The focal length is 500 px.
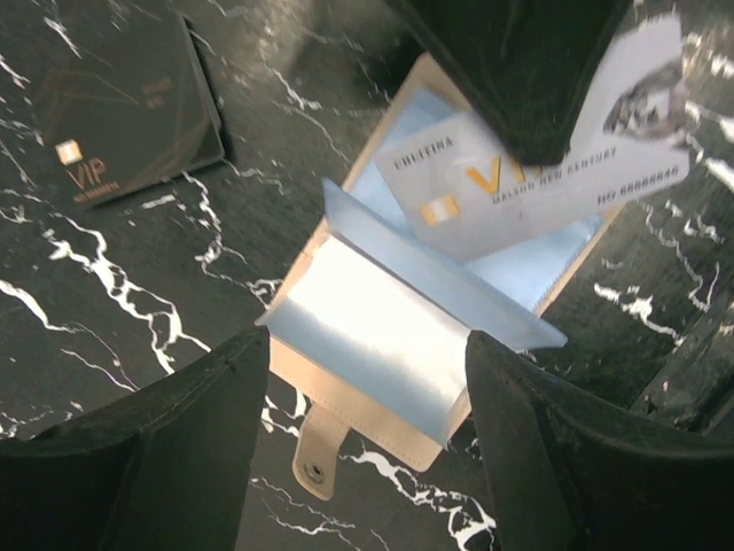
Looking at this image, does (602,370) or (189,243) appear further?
(189,243)

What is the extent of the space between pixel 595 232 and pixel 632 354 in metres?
0.058

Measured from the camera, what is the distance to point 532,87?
0.124 metres

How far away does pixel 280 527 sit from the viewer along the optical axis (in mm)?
261

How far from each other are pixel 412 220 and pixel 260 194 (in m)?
0.102

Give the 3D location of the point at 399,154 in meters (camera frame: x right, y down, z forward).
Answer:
(0.009, -0.035, 0.144)

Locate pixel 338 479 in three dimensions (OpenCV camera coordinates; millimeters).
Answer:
(-14, 103, 250)

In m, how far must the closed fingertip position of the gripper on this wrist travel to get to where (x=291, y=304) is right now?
0.092

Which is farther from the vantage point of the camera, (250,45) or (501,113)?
(250,45)

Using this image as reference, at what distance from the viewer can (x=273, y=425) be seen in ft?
0.825

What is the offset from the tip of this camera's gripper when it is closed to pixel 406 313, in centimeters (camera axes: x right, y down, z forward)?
(1.9, -0.2, 7.5)

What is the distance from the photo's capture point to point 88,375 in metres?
0.266

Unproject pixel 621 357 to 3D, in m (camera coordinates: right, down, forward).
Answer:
(0.113, 0.036, 0.217)

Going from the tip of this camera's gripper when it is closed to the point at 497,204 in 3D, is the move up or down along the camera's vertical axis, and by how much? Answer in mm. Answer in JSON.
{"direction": "up", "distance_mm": 41}

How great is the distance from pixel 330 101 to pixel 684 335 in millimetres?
185

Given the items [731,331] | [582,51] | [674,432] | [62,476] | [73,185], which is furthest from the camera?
[73,185]

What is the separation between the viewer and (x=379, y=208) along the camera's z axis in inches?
8.44

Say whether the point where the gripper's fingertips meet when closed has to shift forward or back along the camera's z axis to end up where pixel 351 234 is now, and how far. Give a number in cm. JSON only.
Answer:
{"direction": "forward", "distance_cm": 6.3}

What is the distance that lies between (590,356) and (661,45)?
0.444 feet

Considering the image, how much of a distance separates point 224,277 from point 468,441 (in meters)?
0.142

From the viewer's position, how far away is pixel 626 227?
0.683 ft

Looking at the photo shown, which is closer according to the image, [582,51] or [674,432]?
[674,432]

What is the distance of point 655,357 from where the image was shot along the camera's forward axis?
0.215 meters

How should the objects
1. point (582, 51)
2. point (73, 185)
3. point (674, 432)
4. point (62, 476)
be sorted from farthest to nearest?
point (73, 185), point (582, 51), point (674, 432), point (62, 476)

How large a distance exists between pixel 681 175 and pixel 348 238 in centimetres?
12.5

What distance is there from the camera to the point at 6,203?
0.258 meters

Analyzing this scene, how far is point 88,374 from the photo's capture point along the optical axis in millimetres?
266
